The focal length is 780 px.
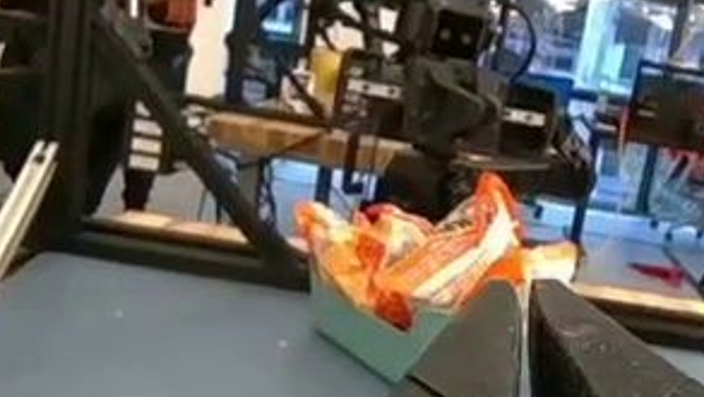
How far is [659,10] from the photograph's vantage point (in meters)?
4.115

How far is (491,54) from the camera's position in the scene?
665 mm

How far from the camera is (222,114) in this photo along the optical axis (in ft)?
7.381

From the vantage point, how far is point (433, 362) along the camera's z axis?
8.0cm

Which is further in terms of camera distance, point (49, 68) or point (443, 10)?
point (49, 68)

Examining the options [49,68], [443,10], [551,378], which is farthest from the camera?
[49,68]

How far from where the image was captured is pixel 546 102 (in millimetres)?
657

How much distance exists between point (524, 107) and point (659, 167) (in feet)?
12.692

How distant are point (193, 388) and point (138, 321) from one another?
0.398ft

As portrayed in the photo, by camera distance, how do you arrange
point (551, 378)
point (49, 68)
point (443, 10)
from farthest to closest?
point (49, 68)
point (443, 10)
point (551, 378)

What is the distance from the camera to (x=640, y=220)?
4.262 m

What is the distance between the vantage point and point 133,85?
792 mm

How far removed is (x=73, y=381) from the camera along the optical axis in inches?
20.95

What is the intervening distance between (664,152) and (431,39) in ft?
12.794

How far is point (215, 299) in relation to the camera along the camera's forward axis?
0.707 meters

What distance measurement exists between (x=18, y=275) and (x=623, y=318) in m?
0.564

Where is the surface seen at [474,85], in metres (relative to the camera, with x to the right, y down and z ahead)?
(0.096, -0.088, 0.606)

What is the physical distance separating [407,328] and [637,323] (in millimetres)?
326

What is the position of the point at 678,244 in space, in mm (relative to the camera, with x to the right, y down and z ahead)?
(1826, 256, 4200)

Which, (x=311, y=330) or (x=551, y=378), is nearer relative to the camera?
(x=551, y=378)

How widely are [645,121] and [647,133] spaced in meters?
0.065

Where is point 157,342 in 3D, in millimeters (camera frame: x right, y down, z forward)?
(-140, 106, 607)
